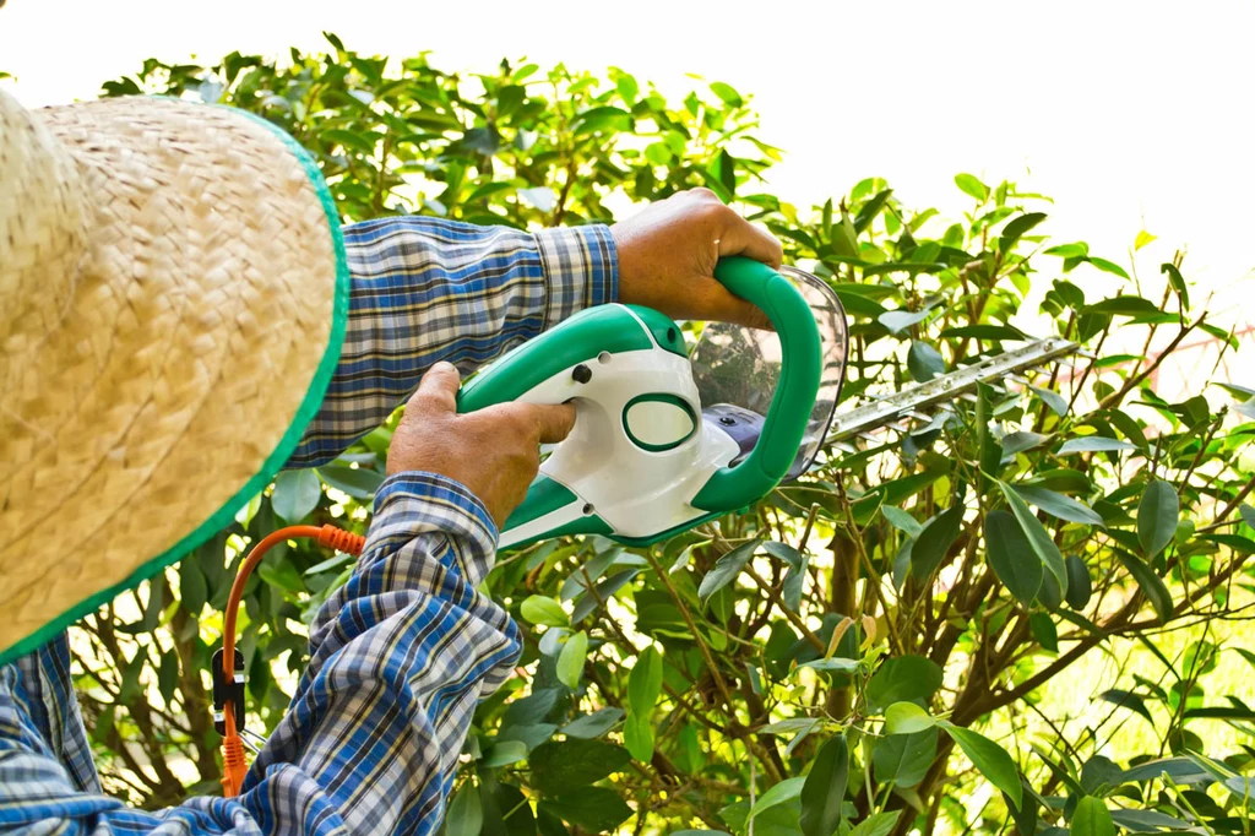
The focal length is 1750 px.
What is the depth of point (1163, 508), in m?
1.58
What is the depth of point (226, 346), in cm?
118.2
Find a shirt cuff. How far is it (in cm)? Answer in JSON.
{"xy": [430, 514], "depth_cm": 132.2}
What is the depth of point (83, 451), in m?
1.15
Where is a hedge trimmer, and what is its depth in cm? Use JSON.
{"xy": [664, 428], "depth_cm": 159.2}
